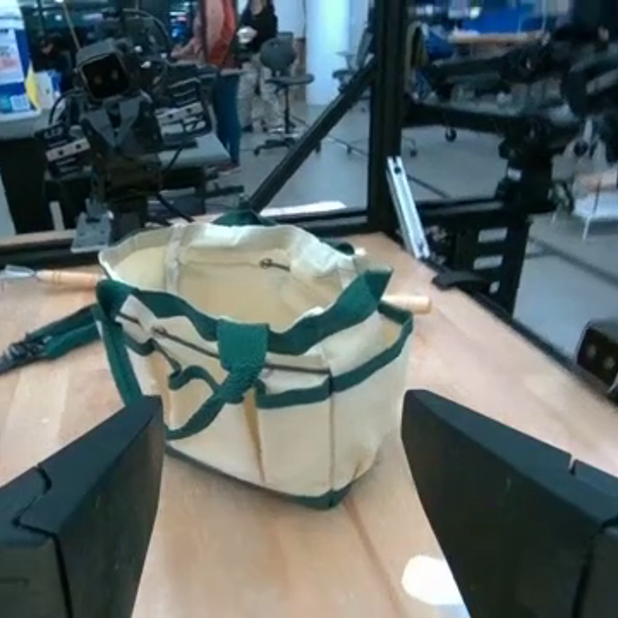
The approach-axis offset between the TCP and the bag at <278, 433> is 0.17 metres.
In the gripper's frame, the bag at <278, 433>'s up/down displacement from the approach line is 0.11 metres down.
